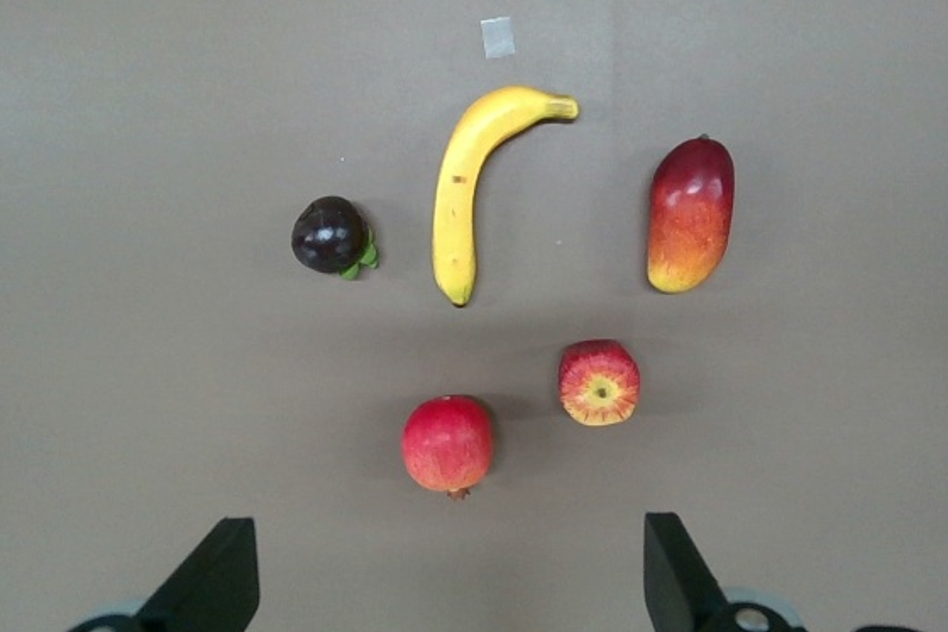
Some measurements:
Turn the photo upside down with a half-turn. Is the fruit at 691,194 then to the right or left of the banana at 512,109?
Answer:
left
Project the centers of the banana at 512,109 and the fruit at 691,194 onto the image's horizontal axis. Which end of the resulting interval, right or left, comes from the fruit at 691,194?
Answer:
right
